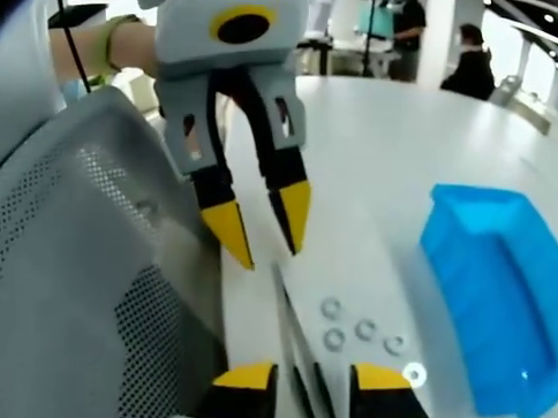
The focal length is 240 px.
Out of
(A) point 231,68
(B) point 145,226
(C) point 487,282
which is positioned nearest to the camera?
(C) point 487,282

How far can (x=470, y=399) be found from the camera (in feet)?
0.270

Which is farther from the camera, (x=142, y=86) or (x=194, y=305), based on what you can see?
(x=142, y=86)

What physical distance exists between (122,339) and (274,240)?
14.2 cm

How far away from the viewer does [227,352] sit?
13.1cm

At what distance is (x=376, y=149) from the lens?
0.992 ft

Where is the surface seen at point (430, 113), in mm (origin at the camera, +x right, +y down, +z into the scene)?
(319, -225, 435)

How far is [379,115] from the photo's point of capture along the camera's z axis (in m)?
0.399

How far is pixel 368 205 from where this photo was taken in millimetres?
220

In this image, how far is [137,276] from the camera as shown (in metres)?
0.165

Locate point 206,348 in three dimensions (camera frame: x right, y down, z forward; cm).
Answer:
(-5.7, 10.0, 15.5)

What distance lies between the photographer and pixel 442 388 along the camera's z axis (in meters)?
0.095

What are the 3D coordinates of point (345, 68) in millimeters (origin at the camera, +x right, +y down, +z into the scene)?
(670, -1606, 2352)

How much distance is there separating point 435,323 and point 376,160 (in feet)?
0.670

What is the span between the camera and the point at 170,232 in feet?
0.657

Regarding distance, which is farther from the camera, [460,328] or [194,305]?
[194,305]

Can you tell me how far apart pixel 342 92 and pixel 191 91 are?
18.61 inches

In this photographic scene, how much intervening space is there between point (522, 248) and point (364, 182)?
0.181 m

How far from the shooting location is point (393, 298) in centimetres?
14.8

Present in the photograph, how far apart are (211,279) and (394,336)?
14.9 centimetres

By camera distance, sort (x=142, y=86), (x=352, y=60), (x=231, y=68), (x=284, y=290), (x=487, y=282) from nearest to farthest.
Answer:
(x=487, y=282) → (x=231, y=68) → (x=284, y=290) → (x=352, y=60) → (x=142, y=86)

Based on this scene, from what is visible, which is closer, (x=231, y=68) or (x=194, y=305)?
(x=231, y=68)

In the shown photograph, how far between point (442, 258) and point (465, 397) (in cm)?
10.4
